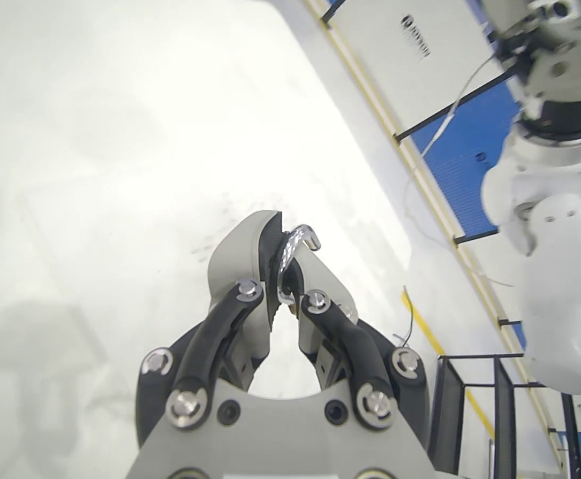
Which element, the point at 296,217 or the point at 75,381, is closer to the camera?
the point at 75,381

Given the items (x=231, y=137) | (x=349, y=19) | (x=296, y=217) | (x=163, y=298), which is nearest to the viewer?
(x=163, y=298)

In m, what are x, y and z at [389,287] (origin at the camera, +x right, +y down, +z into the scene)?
(0.178, 0.087, 0.463)

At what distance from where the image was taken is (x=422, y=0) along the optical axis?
196.4cm

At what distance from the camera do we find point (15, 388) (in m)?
0.13

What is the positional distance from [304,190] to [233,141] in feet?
0.39

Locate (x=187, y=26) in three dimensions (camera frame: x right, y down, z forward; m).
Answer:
(-0.124, -0.256, 0.289)

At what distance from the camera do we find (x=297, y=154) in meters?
0.37

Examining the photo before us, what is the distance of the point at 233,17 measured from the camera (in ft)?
1.17

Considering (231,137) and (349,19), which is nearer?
(231,137)

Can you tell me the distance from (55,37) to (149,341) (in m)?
0.26

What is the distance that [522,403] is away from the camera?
362.3cm

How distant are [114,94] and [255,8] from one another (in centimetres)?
33.7

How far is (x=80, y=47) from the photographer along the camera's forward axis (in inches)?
7.85

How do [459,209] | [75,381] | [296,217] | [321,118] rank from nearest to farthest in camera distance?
1. [75,381]
2. [296,217]
3. [321,118]
4. [459,209]

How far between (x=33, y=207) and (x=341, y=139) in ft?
1.49

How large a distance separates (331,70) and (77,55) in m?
2.42

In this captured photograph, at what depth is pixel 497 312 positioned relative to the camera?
3622 millimetres

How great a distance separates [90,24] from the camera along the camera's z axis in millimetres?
209

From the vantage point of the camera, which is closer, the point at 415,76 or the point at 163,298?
the point at 163,298

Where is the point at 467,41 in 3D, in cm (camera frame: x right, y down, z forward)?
(149.1, -166.8, 200.4)

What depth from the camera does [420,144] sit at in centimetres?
269.6

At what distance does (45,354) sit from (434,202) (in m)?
3.44
